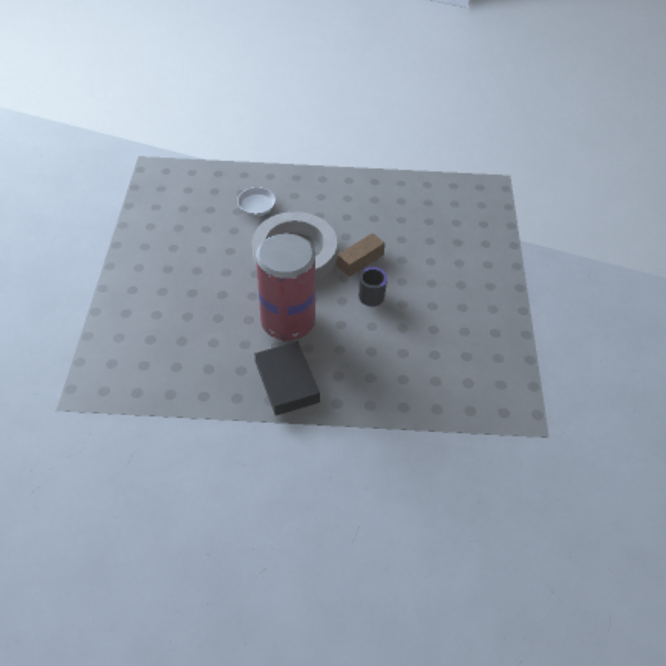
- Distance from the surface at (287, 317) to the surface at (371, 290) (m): 0.116
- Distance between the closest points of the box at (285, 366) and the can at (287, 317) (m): 0.014
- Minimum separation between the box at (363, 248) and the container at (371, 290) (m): 0.025
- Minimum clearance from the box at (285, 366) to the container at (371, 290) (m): 0.107
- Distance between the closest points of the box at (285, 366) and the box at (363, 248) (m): 0.133
